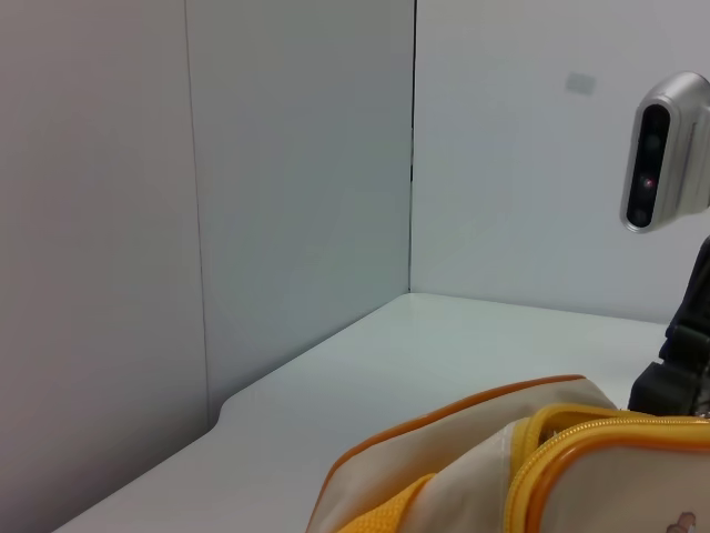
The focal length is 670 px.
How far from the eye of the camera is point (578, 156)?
0.788 metres

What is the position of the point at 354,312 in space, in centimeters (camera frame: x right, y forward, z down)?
(0.8, 78.9, 5.0)

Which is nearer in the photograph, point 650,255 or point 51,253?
point 51,253

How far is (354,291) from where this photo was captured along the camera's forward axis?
78.3 cm

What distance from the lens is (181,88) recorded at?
498 millimetres

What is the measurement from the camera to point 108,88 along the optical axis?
1.445ft

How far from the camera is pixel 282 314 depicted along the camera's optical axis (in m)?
0.652

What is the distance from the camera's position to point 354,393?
59.5 centimetres

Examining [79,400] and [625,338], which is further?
[625,338]

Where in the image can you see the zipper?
(599, 436)

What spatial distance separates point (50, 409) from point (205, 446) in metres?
0.118

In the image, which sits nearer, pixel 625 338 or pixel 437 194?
pixel 625 338

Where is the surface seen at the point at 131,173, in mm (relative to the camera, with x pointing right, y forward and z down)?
(-148, 465, -66)

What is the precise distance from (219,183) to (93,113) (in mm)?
132

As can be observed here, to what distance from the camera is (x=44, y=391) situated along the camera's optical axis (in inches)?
16.68

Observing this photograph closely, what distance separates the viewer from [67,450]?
1.455ft

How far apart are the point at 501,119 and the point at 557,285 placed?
0.215 meters

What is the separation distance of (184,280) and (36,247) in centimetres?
13.4
